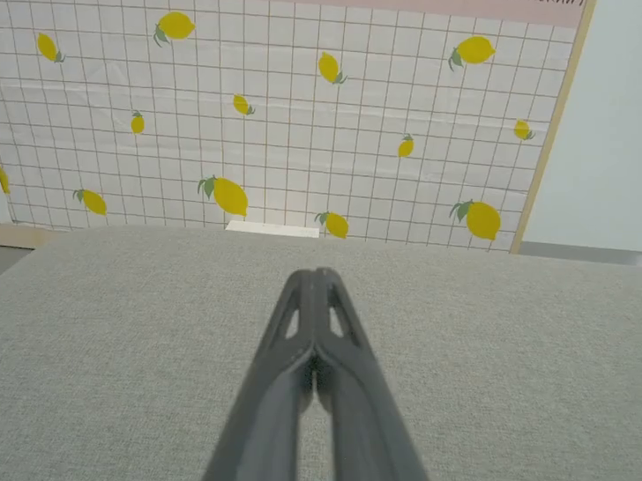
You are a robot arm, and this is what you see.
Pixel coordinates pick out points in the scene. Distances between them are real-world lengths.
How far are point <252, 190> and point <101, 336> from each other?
The distance separating point <252, 190> and point <101, 336> is roughly 69.4 cm.
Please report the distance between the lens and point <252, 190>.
The depth at point <252, 190> is 98.6 cm.
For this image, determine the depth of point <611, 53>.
Seen from the camera, point <611, 53> lies at a depth of 98.8 cm.
